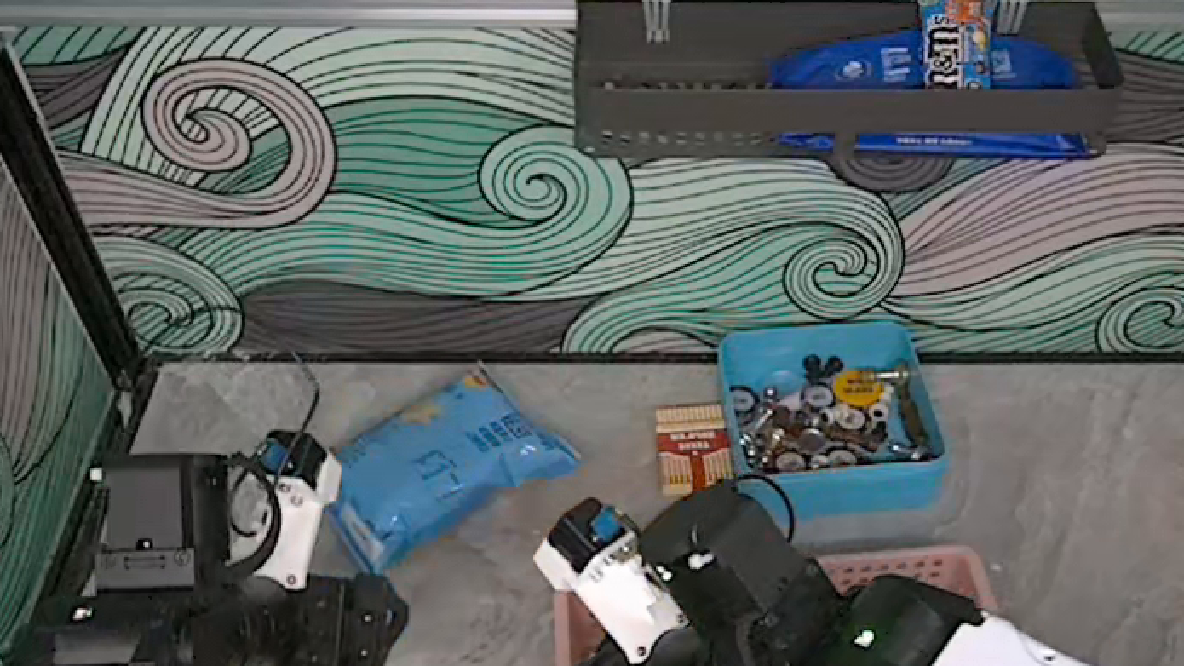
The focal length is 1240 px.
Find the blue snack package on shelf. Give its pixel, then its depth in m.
(953, 46), 0.915 m
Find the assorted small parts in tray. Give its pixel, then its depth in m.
(835, 419), 1.174 m
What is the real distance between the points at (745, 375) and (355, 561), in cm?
41.6
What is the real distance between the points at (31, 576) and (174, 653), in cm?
63.8
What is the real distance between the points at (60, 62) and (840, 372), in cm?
74.6
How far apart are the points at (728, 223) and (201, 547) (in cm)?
65.4
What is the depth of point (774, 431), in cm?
115.4
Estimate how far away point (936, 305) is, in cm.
122.9
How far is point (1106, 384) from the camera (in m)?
1.224
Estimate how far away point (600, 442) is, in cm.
120.6
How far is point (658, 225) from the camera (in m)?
1.160
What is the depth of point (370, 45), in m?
1.026
